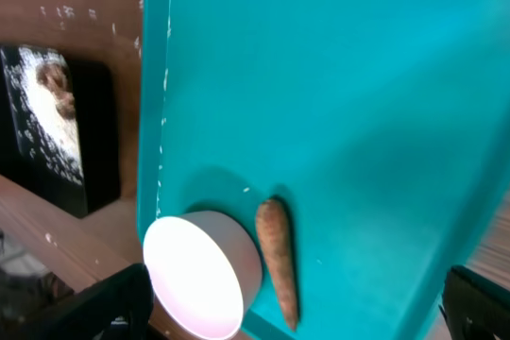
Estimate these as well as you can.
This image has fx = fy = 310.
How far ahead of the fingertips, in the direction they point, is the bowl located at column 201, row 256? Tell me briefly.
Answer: Roughly 6.6 in.
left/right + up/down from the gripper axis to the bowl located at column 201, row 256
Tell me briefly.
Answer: Go 3.8 in to the left and 5.3 in down.
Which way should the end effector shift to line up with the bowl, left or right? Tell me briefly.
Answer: I'm going with left.
